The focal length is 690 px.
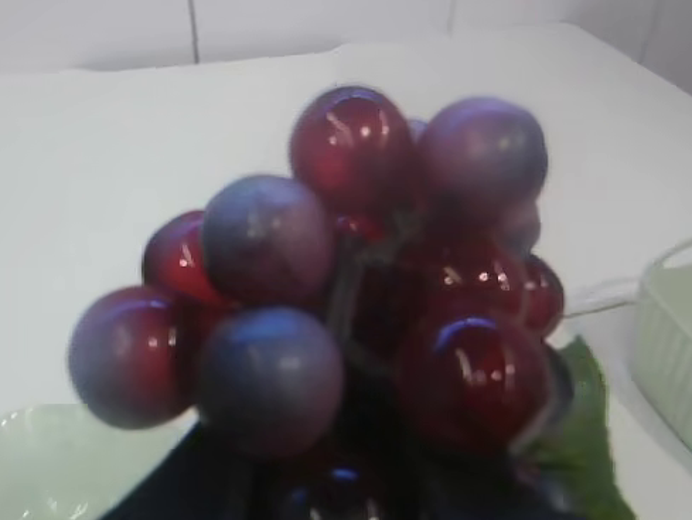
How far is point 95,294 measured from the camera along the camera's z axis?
57.2 centimetres

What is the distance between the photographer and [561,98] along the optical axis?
905mm

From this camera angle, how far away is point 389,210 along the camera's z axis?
0.100 m

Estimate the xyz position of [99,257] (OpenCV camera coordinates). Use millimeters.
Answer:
(-216, -2, 606)

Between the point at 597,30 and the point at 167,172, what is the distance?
2.360ft

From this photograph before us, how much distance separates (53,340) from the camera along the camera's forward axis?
1.747 ft

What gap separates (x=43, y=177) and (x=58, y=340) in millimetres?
225

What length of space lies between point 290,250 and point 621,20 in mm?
1124

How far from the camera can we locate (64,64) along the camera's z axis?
2.784 ft

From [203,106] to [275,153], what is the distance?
0.132 meters

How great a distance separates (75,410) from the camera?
16.95 inches

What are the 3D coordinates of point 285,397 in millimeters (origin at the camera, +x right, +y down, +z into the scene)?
(-7, 15, 79)

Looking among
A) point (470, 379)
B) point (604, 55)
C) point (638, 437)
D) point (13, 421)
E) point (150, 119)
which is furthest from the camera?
point (604, 55)

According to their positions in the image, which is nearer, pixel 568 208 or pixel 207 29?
pixel 568 208

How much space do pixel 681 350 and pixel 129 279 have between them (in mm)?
429

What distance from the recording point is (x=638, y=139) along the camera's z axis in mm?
843

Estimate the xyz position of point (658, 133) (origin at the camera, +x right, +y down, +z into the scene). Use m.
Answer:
(0.376, -0.152, 0.856)

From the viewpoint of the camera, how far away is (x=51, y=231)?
0.626 metres

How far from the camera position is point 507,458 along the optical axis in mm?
84

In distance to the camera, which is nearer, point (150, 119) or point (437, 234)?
point (437, 234)

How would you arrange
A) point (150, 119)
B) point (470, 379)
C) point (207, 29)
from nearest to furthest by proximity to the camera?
point (470, 379)
point (150, 119)
point (207, 29)

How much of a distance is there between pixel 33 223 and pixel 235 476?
0.617 meters

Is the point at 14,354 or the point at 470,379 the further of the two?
the point at 14,354
